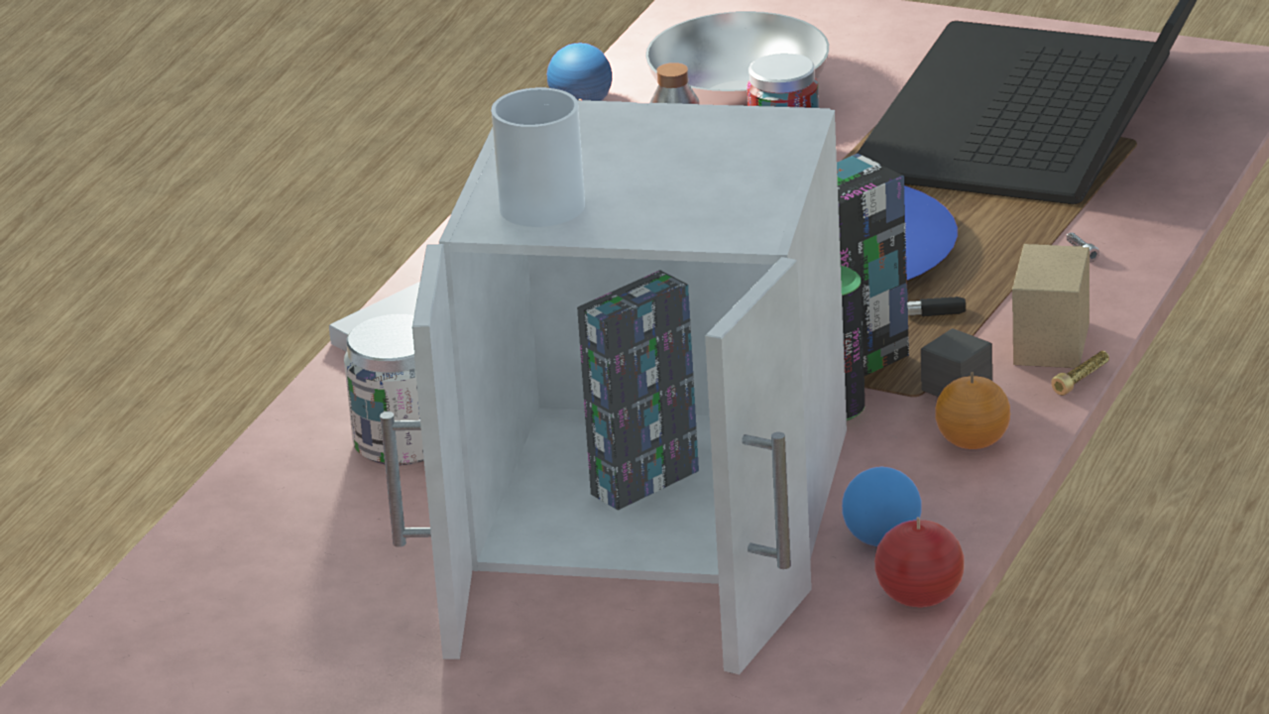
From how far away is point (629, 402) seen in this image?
142.96 inches

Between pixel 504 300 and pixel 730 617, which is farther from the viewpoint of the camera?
pixel 504 300

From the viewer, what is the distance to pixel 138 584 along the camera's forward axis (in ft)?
11.901

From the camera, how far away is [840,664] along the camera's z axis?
136.32 inches

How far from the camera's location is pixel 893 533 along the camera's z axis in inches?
138.30

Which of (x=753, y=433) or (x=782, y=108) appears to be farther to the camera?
(x=782, y=108)

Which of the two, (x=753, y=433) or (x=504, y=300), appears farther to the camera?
(x=504, y=300)

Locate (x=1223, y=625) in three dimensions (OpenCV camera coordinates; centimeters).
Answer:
(67.6, 30.8, 494.7)

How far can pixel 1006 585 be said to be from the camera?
5.046 m

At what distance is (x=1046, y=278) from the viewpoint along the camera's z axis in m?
3.839

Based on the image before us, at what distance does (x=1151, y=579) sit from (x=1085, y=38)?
2.863ft

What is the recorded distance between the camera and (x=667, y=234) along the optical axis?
345.2 centimetres

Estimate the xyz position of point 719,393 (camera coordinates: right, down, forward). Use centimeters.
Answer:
(6.5, 2.8, 332.7)

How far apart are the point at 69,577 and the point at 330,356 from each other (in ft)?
4.326

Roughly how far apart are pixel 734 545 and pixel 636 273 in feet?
1.371

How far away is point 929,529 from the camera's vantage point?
3507 millimetres

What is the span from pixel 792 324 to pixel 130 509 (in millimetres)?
2042

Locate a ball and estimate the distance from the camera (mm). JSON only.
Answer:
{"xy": [879, 503], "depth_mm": 3572}

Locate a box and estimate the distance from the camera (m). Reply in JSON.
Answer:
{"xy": [638, 389], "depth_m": 3.634}
